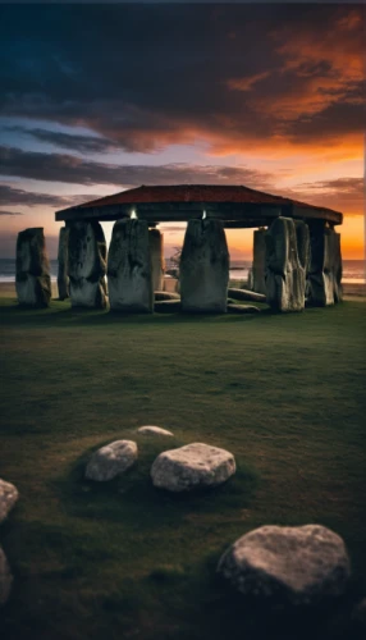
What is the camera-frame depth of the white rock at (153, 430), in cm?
346.5
